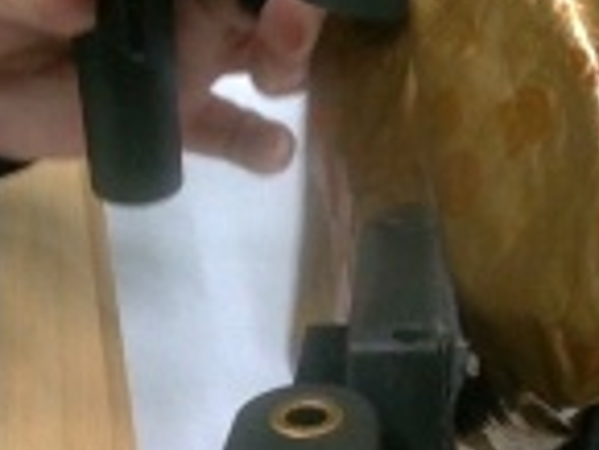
[request] Estimate the real-world distance between the gold packet at (551, 97) and pixel (97, 270).
[reply] 34.2 cm.
[request] Would you say the gold packet at (551, 97) lies more than 14 cm from where the camera is?
[reply] No.
[request] If you stretched a string from pixel (241, 150) straight to pixel (72, 386), how long would it be?
[reply] 14.0 cm.
[request] For pixel (216, 10) and pixel (39, 262), which is farther from the camera?
[reply] Pixel (39, 262).
[request] Please tell me the depth of pixel (241, 150) as seen from the camera.
[reply] 27.7 cm.
[request] depth from camera for pixel (72, 386)
[reply] 36.2 cm.
[request] I'd like the distance from the camera to pixel (97, 270).
[reply] 40.1 cm.
